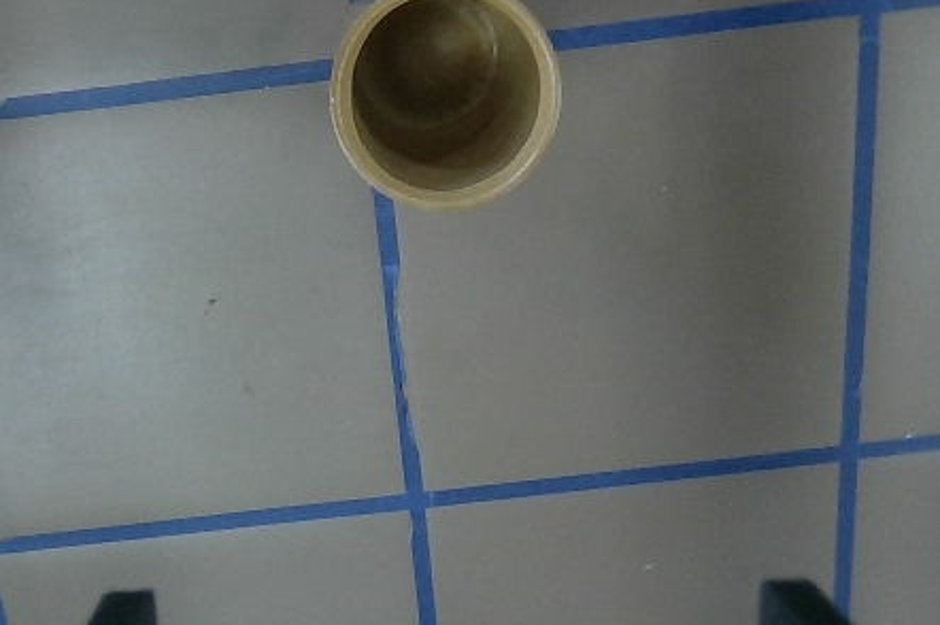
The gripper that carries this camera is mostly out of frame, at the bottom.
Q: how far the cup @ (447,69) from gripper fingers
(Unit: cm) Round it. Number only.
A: 33
